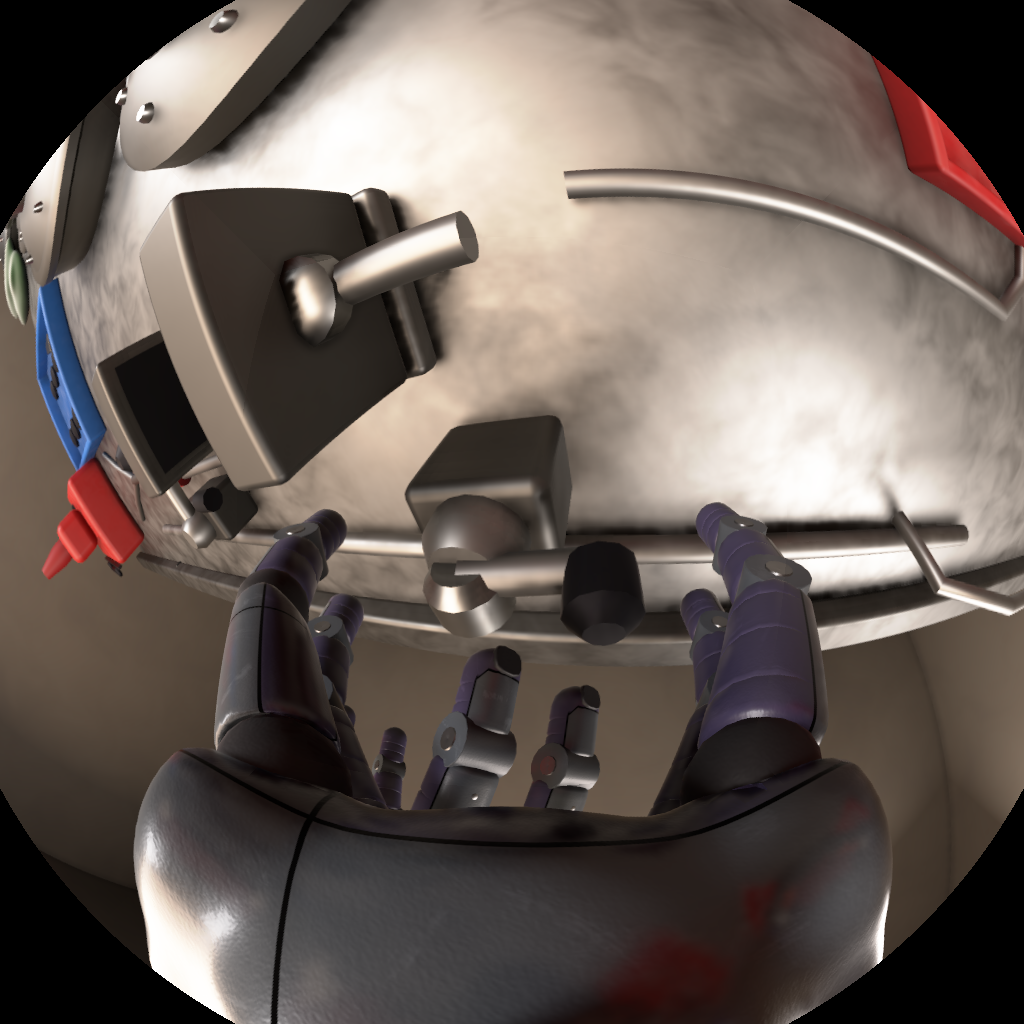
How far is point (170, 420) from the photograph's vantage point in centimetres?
14.5

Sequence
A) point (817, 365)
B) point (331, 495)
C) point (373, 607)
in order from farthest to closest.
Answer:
point (373, 607), point (331, 495), point (817, 365)

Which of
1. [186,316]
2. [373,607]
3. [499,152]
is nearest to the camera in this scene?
[186,316]

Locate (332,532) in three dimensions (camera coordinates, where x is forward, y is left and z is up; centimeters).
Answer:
(13.2, 7.4, -0.8)

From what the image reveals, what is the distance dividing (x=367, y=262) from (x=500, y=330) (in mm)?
99

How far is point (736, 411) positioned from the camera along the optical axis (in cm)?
17.5

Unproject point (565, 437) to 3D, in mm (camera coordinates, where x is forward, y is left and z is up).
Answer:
(215, -34, 47)

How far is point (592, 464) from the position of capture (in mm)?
223

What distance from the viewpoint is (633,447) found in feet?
0.685

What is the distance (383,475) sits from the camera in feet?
0.882

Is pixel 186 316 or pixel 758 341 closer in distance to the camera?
pixel 186 316

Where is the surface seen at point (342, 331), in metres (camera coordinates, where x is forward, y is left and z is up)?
(0.129, 0.075, 0.080)

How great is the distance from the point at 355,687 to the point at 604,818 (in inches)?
91.24

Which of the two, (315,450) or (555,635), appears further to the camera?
(555,635)

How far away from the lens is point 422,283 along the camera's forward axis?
0.551ft

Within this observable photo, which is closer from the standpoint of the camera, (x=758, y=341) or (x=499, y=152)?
(x=499, y=152)

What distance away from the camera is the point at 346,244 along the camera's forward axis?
12.1cm

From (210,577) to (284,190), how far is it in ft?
2.397

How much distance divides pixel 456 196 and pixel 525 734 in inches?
72.33

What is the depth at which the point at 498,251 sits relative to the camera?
150 millimetres

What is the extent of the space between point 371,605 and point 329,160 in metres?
0.428

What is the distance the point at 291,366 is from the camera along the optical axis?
0.105m

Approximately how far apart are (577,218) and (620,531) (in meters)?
0.209
